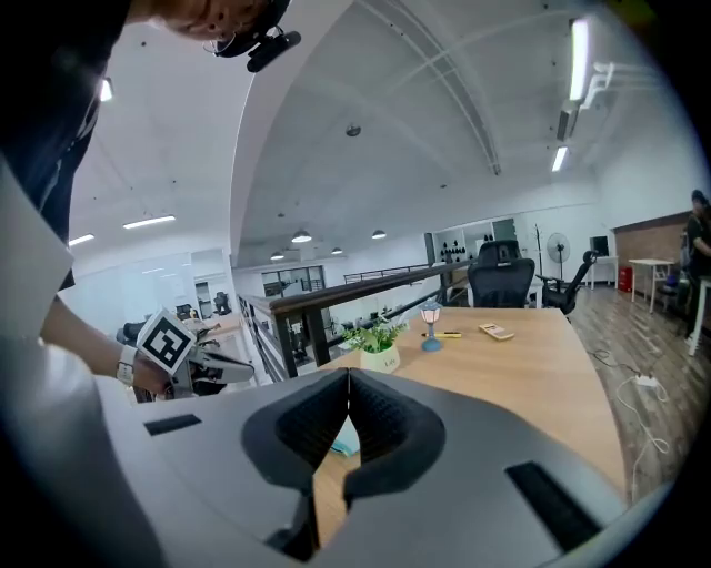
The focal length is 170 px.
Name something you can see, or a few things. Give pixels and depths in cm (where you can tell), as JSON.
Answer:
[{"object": "pouch", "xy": [342, 446]}, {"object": "small lamp", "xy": [430, 325], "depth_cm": 55.4}]

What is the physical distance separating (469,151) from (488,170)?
1331mm

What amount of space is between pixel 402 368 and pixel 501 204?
5.832 meters

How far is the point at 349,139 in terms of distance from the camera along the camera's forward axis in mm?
2420

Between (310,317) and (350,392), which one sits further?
(310,317)

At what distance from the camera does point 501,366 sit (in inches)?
13.91

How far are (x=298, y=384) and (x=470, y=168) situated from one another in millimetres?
5581

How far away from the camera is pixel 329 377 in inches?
3.57

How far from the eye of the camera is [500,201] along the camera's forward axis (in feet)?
11.951

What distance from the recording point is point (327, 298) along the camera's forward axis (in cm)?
70.1

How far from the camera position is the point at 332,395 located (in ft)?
0.282

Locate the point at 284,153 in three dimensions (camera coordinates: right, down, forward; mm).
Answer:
(-1233, -2367, 2426)

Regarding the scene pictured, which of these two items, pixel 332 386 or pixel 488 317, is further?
pixel 488 317

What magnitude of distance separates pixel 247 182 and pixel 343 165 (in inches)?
98.73

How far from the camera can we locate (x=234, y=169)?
3.598 ft

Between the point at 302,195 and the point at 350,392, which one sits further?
the point at 302,195

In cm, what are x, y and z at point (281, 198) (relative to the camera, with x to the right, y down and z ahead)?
(-180.1, -218.5, 372.4)

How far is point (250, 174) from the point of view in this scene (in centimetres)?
123.4
